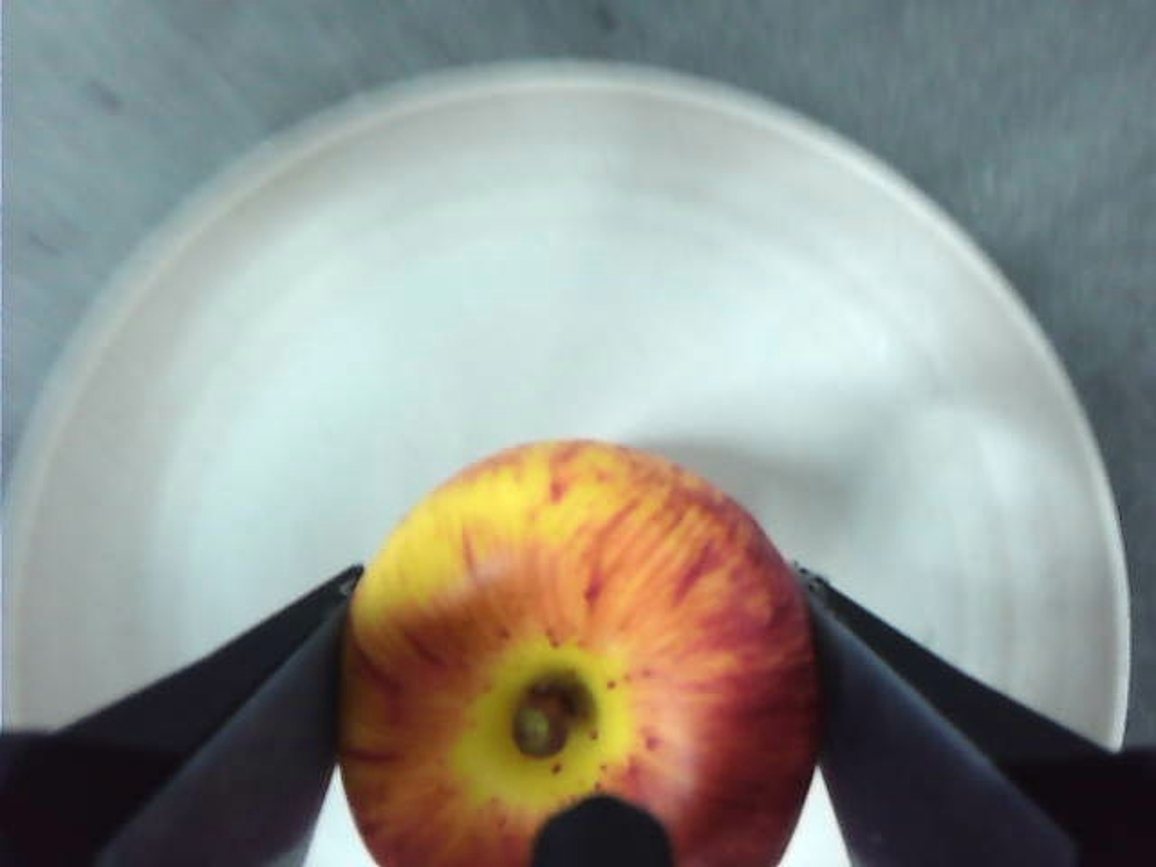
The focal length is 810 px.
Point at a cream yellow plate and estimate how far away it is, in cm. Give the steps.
Location: (544, 270)
Opposite edges: (44, 390), (1079, 409)
Size in pixels = sqrt((1079 - 44)**2 + (409 - 390)**2) = 1035 px
True size ~ 22.0 cm
Distance from the camera = focal length * true size / size in pixels = 810 * 22.0 / 1035 = 17.2 cm
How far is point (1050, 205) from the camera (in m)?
0.165
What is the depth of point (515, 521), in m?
0.103
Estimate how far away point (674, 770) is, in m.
0.098
